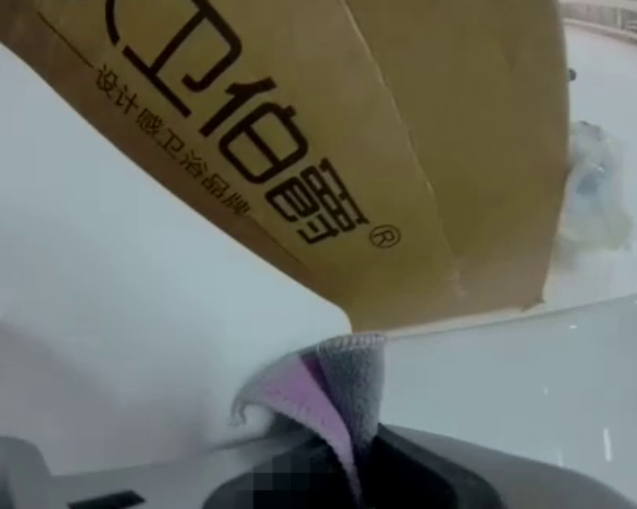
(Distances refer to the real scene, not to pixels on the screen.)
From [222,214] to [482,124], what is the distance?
0.801 ft

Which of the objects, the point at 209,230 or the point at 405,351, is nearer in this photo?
the point at 209,230

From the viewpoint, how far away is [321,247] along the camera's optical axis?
0.270 m

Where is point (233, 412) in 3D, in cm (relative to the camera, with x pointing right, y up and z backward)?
(-4.8, -7.9, -10.5)

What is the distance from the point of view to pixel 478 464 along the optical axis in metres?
0.044

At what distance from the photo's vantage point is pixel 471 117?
0.480 feet

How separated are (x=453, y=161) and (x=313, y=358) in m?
0.183

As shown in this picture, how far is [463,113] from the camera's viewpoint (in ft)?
0.483

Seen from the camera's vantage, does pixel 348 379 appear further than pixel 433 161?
No

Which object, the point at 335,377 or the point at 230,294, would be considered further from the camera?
the point at 230,294

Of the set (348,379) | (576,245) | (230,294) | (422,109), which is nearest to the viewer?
(348,379)

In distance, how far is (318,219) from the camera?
244 millimetres

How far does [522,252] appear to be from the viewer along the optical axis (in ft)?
0.707

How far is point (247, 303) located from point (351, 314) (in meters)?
0.267

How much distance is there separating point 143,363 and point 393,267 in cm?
25.9

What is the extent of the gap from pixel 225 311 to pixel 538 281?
0.364m

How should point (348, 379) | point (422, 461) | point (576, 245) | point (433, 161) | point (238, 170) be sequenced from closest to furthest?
point (422, 461), point (348, 379), point (433, 161), point (238, 170), point (576, 245)

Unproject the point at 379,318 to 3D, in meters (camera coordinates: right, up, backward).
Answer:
(0.098, -0.101, -0.364)

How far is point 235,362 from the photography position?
10.4cm

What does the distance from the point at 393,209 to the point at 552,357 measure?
0.183 m

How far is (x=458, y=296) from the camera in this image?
0.986 feet

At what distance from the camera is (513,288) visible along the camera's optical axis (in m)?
0.263

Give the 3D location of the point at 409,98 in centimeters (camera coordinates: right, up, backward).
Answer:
(5.8, 11.3, -15.2)
